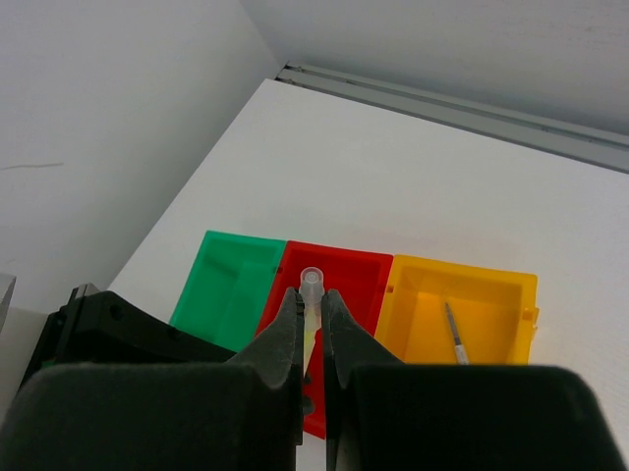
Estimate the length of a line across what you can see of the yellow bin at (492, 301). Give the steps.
Real size ≈ 11.8 cm
Edge pixels: (382, 305), (535, 328)
Size in the image = sqrt((535 - 382)^2 + (328 - 305)^2) = 155 px
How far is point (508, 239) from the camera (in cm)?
39.8
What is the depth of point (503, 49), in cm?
43.6
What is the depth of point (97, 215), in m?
0.684
